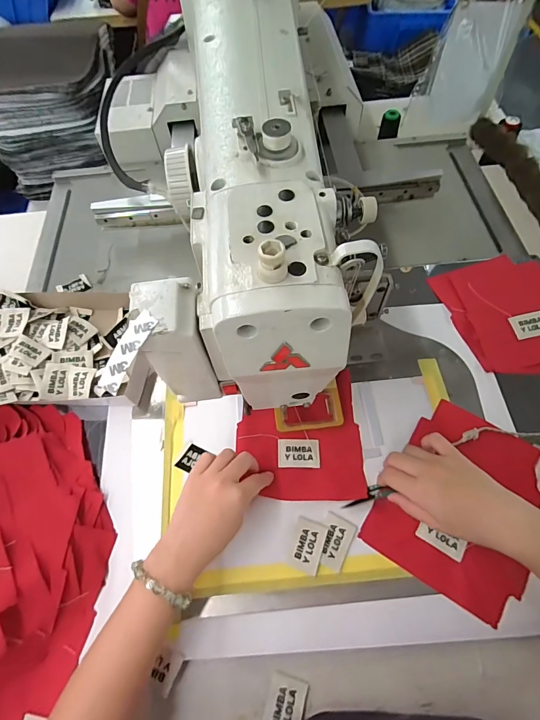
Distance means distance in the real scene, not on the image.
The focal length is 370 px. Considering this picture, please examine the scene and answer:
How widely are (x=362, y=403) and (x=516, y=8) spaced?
83.3 cm

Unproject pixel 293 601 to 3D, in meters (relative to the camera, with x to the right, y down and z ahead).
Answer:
(0.024, 0.246, 0.379)

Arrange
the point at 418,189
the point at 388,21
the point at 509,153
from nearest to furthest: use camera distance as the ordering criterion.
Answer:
the point at 418,189 → the point at 509,153 → the point at 388,21

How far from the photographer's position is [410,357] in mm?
497

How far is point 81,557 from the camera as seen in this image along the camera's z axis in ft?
1.279

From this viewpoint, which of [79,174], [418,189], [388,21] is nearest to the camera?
[418,189]

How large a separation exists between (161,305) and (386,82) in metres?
1.512

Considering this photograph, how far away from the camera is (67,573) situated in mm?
377

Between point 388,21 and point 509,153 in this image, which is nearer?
point 509,153

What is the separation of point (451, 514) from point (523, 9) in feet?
3.075

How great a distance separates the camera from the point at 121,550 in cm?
41.4

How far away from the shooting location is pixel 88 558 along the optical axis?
0.394 metres

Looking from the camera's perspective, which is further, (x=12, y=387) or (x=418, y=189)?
(x=418, y=189)

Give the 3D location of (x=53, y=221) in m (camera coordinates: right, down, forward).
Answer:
(-0.401, -0.257, 0.688)

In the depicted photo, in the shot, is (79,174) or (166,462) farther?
(79,174)

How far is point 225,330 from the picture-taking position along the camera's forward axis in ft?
0.824

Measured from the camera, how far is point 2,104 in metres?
0.740

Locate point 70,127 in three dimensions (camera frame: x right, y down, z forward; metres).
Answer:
(-0.411, -0.481, 0.767)

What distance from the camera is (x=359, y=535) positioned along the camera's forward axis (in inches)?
15.99

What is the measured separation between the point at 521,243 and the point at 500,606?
0.521 m

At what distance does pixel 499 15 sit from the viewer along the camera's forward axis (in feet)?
2.344

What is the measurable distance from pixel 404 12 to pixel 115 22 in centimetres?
106.3

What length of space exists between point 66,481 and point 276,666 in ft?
0.972
